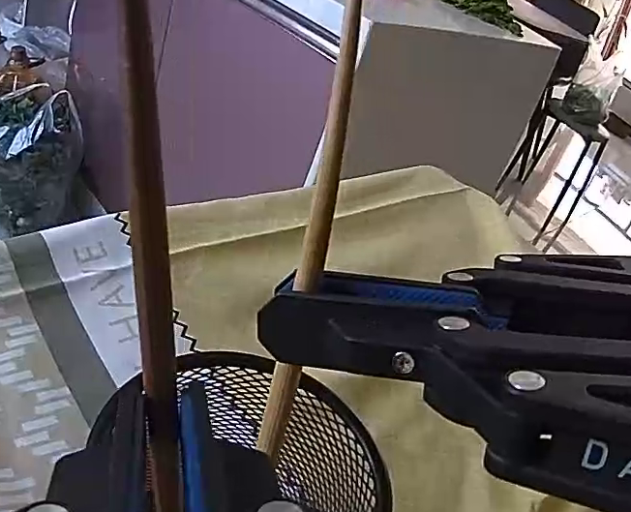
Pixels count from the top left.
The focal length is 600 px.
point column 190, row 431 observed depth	10.3 centimeters.
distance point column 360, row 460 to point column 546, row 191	321.4 centimeters.
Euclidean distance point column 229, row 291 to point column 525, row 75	88.6 centimeters.
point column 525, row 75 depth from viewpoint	102.4 centimeters.
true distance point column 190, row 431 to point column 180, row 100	95.5 centimeters.
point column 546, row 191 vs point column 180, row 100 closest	Point column 180, row 100.
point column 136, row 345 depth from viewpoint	29.4 centimeters.
